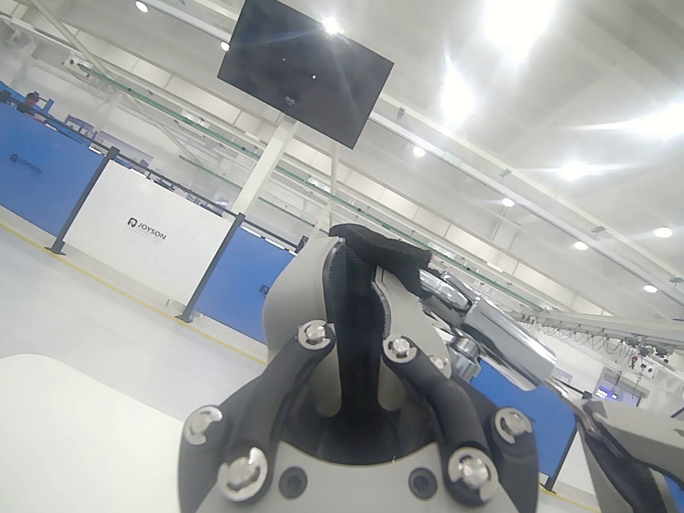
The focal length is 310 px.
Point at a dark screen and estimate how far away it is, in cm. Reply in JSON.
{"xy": [305, 65], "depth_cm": 329.6}
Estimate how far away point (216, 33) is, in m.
4.338
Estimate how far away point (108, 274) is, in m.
3.059
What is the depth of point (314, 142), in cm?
542.3
